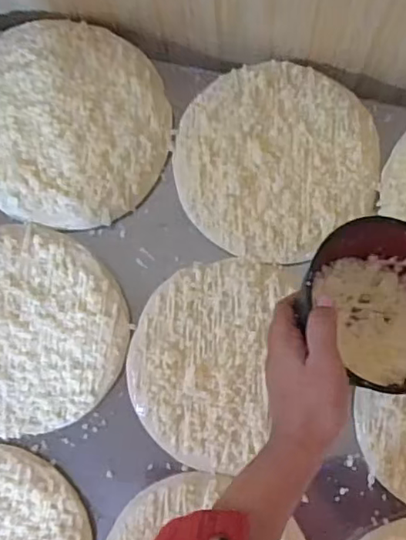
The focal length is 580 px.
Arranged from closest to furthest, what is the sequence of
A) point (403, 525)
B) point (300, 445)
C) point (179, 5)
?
point (300, 445)
point (403, 525)
point (179, 5)

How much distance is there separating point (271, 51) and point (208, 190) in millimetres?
159

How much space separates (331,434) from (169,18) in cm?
43.1

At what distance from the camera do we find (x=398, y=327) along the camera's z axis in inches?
19.58

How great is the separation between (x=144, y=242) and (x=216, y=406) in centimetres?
18.2

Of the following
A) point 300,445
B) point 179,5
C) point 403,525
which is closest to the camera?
point 300,445

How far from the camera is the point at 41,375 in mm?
579

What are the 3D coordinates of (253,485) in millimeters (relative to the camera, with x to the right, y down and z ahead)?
(35, 150, 389)

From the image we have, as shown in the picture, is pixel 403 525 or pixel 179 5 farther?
pixel 179 5

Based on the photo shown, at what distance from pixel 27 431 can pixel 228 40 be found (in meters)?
0.436

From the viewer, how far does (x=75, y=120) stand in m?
0.612

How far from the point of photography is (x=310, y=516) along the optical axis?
55.1 centimetres

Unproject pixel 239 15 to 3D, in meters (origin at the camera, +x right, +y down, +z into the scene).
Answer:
(0.037, -0.234, 0.571)

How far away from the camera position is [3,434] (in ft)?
1.896

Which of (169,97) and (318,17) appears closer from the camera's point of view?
(318,17)

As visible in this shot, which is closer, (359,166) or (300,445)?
(300,445)

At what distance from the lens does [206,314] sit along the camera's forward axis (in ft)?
1.873

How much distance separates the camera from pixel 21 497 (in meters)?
0.563

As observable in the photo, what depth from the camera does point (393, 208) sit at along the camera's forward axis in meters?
0.581

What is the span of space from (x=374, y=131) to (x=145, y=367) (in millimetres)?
330

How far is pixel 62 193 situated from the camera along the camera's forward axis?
1.974ft

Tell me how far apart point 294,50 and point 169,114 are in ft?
0.465

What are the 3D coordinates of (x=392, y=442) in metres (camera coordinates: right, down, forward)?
(0.184, 0.168, 0.534)
